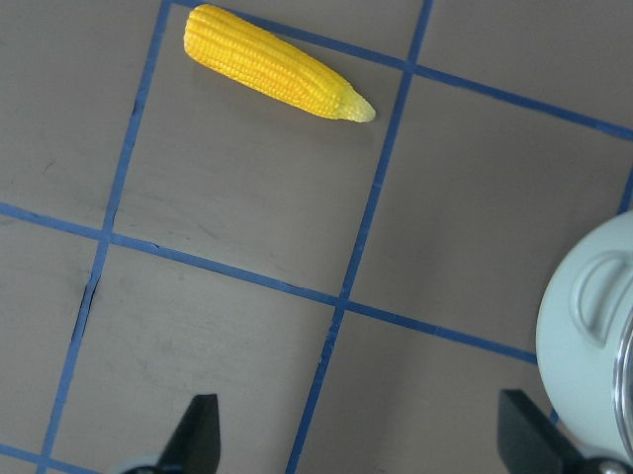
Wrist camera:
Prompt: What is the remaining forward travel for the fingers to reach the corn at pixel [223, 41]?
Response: 25.4 centimetres.

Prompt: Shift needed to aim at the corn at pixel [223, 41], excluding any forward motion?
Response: Left: 9.5 centimetres, then up: 20.1 centimetres.

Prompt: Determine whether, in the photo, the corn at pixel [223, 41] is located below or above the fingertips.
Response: Above.

